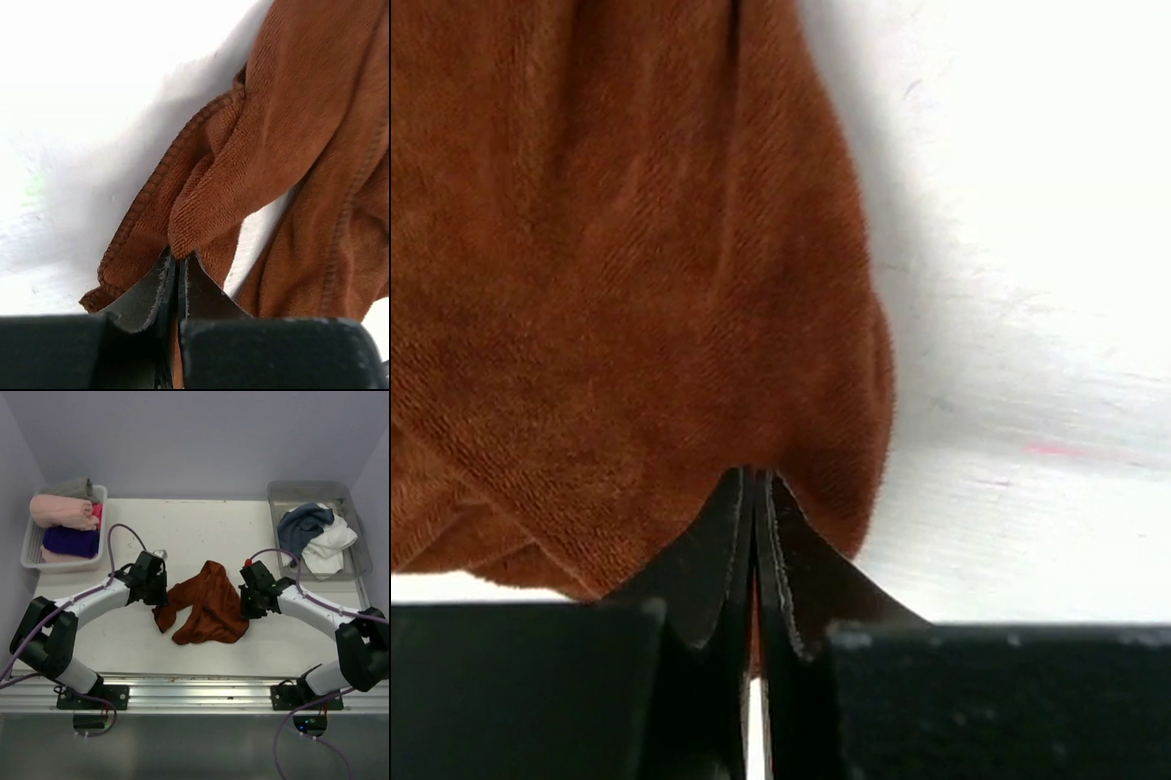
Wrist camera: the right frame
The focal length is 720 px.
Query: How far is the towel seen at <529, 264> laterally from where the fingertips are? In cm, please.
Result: Left 5 cm.
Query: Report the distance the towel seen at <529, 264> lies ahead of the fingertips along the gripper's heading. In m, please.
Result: 0.04 m.
